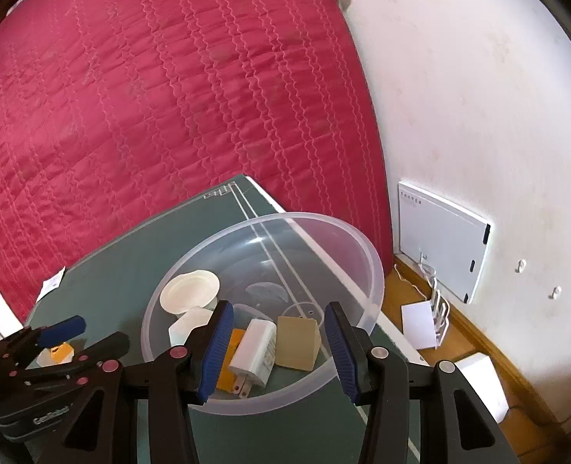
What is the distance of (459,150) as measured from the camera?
49.4 centimetres

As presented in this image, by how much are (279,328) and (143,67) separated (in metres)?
0.697

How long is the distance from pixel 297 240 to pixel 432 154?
592 millimetres

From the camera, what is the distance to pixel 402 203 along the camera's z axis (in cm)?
83.3

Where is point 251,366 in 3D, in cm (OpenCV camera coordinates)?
(-2.2, 8.6, 13.5)

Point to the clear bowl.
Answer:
(373, 261)

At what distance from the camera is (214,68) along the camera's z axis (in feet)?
1.691

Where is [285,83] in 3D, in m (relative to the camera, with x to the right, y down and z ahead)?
(0.003, -0.429, 0.593)

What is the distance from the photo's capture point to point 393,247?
1.015 m

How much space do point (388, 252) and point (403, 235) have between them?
13.8cm

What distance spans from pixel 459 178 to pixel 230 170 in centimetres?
66.1

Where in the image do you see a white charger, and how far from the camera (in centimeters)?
(252, 349), 14.6 centimeters

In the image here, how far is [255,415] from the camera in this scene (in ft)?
0.427

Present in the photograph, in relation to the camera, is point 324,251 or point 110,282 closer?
point 324,251

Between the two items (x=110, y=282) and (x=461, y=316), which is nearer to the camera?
(x=110, y=282)

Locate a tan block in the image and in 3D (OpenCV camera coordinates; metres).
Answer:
(298,342), at (0.010, 0.078, 0.157)

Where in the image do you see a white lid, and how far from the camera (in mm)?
[190,291], 228 mm

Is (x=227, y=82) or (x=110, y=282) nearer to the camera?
(x=110, y=282)

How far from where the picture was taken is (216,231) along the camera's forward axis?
0.384 meters

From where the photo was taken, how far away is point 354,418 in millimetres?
112

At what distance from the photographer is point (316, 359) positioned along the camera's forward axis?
0.157 meters
